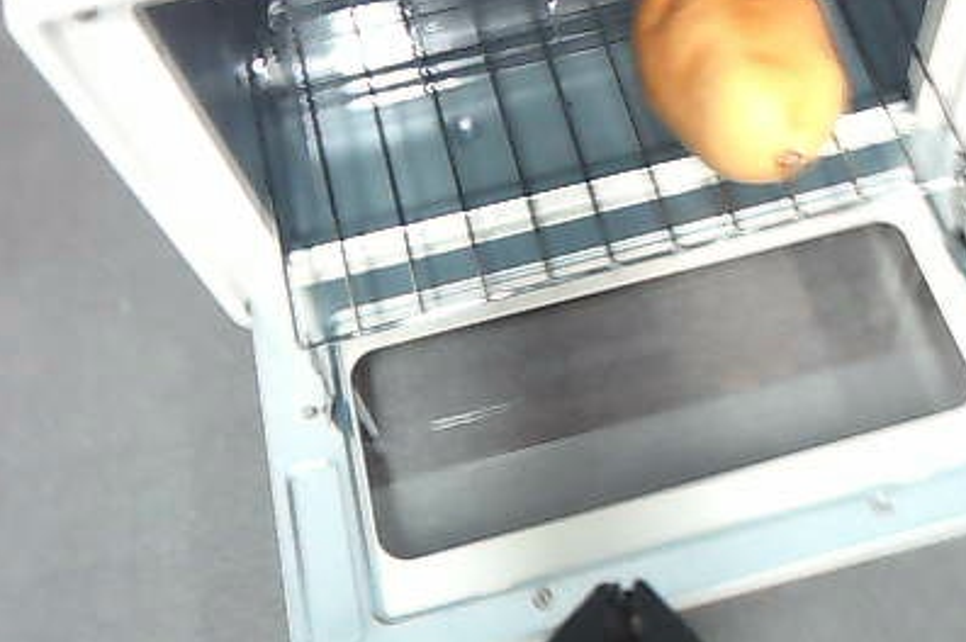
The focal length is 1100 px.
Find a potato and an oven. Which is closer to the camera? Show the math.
Potato: at (736, 52), depth ~ 35.6 cm
Oven: at (568, 358), depth ~ 46.4 cm
Compare the depths: 35.6 < 46.4
Closer to the camera: potato
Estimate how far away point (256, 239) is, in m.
0.404
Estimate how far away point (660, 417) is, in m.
0.451
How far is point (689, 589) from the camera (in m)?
0.376
